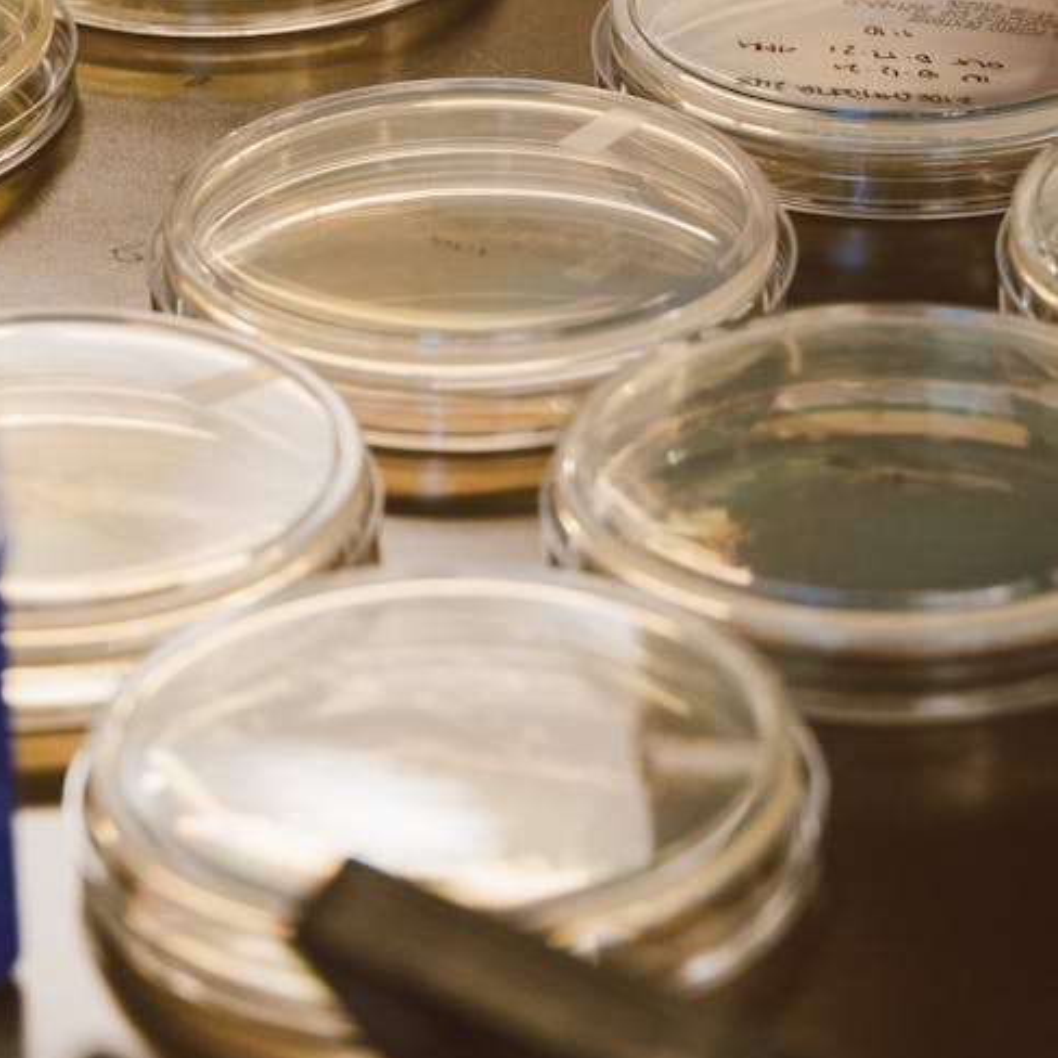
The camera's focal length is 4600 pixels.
Tell me the actual length of the petri dish rim seen at [579, 909].
close to 9.1 cm
Say the depth of the petri dish seen at [469, 256].
The camera is 70.6 cm from the petri dish seen at [469, 256].
Report the depth value at the clear petri dish lid seen at [445, 781].
It's roughly 57.3 cm from the lens.
